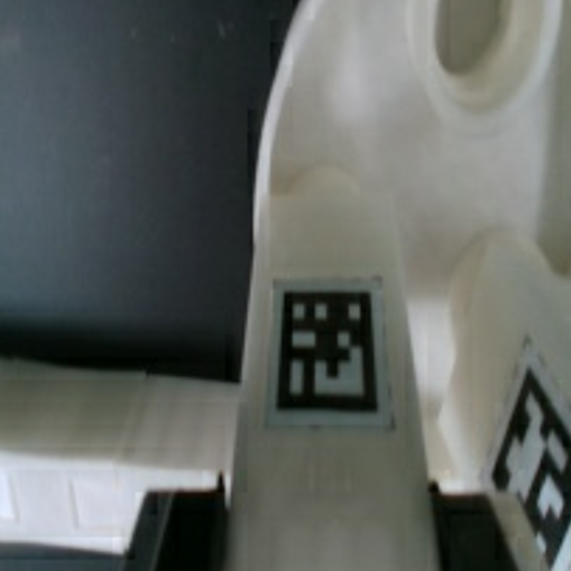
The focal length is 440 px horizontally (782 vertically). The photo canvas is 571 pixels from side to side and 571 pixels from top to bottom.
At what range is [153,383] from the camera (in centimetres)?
16.8

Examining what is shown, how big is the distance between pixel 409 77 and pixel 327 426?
0.079 metres

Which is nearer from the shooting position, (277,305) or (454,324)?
(277,305)

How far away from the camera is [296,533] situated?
6.8cm

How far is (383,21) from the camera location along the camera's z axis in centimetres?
12.7

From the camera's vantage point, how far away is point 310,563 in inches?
2.60

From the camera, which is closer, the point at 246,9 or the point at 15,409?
the point at 246,9

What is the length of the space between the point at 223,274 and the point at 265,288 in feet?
0.228

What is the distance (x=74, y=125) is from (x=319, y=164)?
81 millimetres

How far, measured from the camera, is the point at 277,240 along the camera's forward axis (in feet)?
0.326

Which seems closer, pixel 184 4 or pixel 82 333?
pixel 184 4

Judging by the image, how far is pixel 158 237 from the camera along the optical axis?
15.8 cm

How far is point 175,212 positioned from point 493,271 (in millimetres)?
103

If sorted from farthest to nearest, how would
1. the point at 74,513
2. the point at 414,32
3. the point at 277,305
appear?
the point at 74,513
the point at 414,32
the point at 277,305

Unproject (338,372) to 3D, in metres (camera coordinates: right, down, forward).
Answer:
(0.010, 0.009, 0.082)

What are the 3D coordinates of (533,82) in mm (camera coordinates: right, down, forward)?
(71, -33, 127)

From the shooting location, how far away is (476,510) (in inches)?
2.79

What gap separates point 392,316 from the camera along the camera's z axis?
88mm

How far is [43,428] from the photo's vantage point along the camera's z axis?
153 mm

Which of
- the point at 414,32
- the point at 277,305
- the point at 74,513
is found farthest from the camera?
the point at 74,513

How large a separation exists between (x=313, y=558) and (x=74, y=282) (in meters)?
0.129

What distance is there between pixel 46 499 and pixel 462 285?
0.143 meters

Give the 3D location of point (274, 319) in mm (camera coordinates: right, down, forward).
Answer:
(-2, 4, 89)
